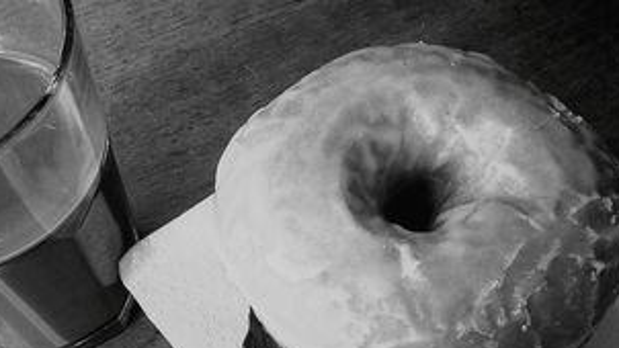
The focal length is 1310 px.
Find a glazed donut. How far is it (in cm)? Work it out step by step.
Position in the image: (417, 244)
Edges: (244, 346), (597, 142)
Apparent size = √((597 − 244)² + (346 − 142)²) = 408 px
True size ≈ 9.7 cm
Distance from the camera = focal length × true size ÷ apparent size = 1310 × 9.7 ÷ 408 = 31.1 cm
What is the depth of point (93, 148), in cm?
33.4
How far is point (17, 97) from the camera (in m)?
0.338
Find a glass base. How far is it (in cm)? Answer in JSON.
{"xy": [80, 342], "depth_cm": 36.6}
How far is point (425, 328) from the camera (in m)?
0.300
